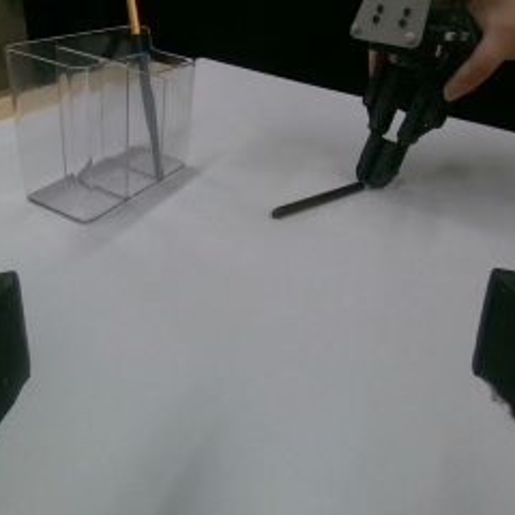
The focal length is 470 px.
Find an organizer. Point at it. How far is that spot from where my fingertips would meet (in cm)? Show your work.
Where the fingertips would meet: pixel (243, 288), depth: about 11.4 cm
Organizer: pixel (89, 97), depth: about 26.6 cm
Forward = object depth - fingertip depth = 26.6 - 11.4 = 15.2 cm
Right of the fingertips: about -7.6 cm
Down from the fingertips: about -9.9 cm
Distance = sqrt(forward^2 + right^2 + down^2) = sqrt(15.2^2 + (-7.6)^2 + (-9.9)^2) = 19.7 cm
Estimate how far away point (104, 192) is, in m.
0.311
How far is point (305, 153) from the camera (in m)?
0.441
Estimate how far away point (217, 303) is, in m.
0.259
